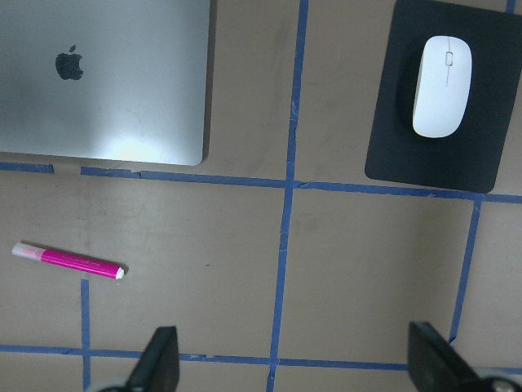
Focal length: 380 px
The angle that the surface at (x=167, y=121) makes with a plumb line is 90°.
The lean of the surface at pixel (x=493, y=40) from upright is 90°.
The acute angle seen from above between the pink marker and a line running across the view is 14°.
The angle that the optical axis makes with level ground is 79°.
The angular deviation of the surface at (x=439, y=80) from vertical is 88°.
